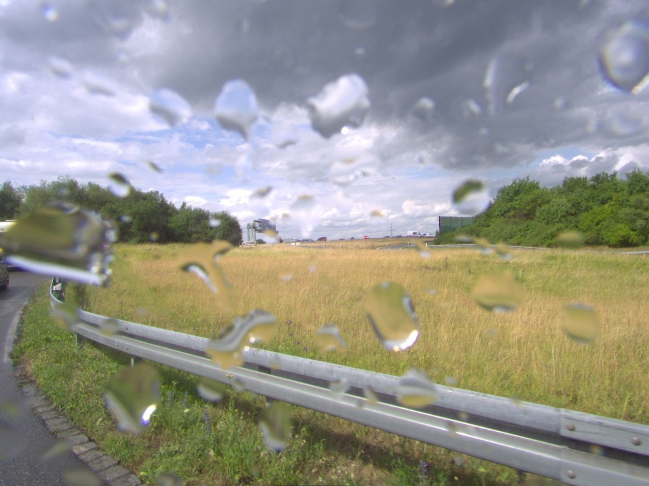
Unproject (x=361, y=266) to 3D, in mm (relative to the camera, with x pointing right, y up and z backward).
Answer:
(1977, -1239, -21788)

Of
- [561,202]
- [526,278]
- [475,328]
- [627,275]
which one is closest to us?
[475,328]

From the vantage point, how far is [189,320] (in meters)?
8.21

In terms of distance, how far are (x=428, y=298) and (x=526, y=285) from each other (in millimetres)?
6451

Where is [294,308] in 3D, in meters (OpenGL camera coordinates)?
(-0.75, -1.58, -9.92)

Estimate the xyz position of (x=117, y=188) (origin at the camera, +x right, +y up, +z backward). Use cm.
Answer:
(-4014, 1002, -7581)

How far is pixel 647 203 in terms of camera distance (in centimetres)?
4519

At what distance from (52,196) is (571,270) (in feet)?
246

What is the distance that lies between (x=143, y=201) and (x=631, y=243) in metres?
69.1

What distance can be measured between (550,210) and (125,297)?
58.4m

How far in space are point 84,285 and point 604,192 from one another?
61135mm

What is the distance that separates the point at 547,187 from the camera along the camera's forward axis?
63978 millimetres

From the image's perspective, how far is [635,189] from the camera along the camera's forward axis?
159 ft

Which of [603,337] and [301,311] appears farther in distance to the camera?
[301,311]

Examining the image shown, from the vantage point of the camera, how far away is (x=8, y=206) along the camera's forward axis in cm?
6542

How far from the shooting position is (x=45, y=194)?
2577 inches

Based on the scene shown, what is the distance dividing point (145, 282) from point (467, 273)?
16327mm

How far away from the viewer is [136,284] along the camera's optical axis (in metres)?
14.7

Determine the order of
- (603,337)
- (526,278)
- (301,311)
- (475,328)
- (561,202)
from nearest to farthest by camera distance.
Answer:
1. (603,337)
2. (475,328)
3. (301,311)
4. (526,278)
5. (561,202)

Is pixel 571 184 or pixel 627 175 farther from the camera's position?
pixel 571 184

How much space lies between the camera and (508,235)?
58072 mm

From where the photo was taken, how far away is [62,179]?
67074 millimetres

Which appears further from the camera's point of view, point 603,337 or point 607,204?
point 607,204
